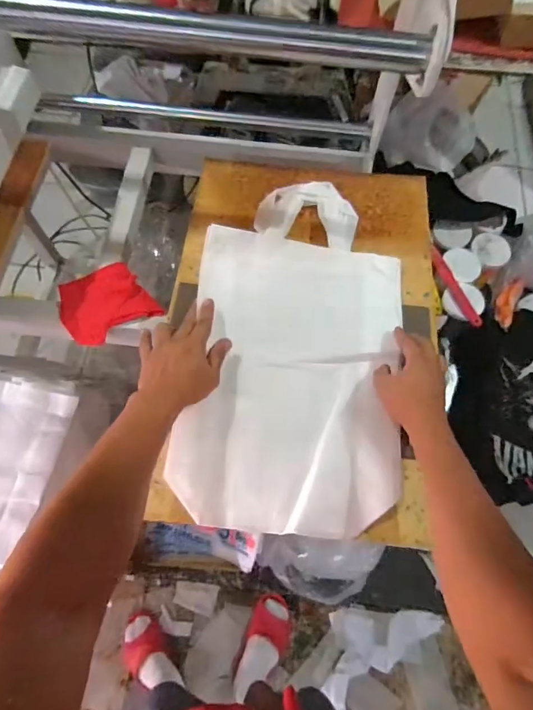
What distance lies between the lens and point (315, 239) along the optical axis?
0.715 m

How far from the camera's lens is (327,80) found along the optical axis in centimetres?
93.8

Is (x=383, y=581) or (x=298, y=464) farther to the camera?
(x=383, y=581)

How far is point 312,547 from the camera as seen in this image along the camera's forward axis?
42.09 inches

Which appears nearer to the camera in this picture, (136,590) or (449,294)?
(449,294)

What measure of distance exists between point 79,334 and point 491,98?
2.074 metres

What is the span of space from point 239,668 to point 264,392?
1.068m

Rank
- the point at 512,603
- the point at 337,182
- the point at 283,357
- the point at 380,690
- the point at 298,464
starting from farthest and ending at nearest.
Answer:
the point at 380,690 > the point at 337,182 > the point at 283,357 > the point at 298,464 > the point at 512,603

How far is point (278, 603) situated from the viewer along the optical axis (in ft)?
4.185

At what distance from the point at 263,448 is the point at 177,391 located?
14.4cm

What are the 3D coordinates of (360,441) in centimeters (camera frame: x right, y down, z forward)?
(12.4, 11.3, 56.0)

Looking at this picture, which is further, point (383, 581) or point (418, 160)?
point (418, 160)

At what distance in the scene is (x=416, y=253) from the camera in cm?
69.7

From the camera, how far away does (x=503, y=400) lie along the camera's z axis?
108.0cm

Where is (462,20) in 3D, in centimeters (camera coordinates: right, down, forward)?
(44.0, -74.9, 95.1)

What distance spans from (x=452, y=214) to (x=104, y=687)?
5.295ft

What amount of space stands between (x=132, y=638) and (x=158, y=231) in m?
1.150

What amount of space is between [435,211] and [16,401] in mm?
1079

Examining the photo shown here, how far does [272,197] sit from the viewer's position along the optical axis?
71.4 cm

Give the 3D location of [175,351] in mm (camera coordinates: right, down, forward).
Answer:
(-111, -4, 528)

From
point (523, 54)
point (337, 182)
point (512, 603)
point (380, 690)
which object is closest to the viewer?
point (512, 603)

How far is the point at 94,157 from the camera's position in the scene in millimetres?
1609

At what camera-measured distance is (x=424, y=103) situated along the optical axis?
57.83 inches
